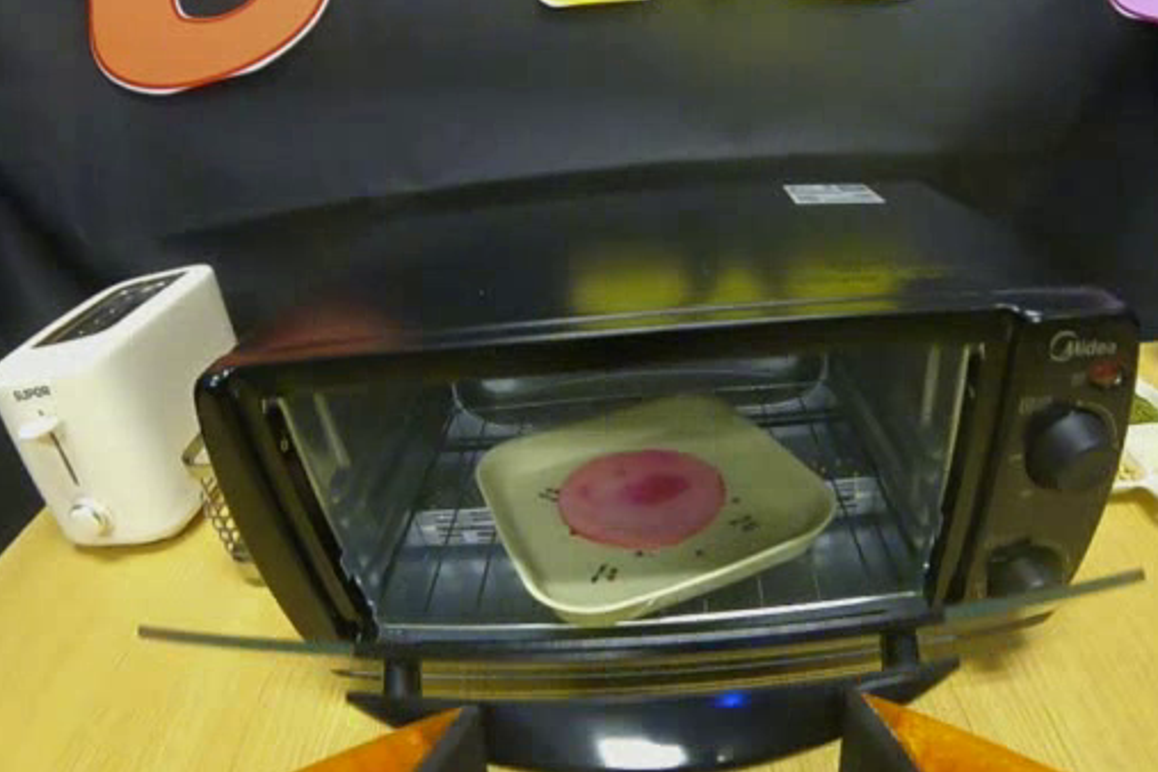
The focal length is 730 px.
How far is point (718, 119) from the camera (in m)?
0.598
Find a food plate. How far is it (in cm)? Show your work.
Pixel: (652, 503)
Endpoints: (507, 552), (790, 454)
Size in the image = sqrt((790 - 507)^2 + (552 - 454)^2) = 299 px
True size ≈ 14.6 cm
Distance = focal length * true size / size in the image = 730 * 14.6 / 299 = 35.6 cm
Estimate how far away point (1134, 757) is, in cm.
23.5
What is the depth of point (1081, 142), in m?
0.617
